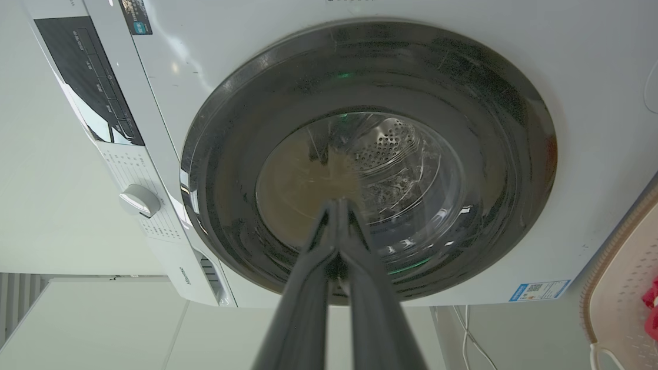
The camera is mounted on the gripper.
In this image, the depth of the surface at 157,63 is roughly 321mm.
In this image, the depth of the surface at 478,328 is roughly 1018mm.
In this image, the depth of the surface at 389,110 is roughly 314mm.
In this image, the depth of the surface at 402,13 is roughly 286mm.
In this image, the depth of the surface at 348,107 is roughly 311mm.
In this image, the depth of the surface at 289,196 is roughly 444mm.
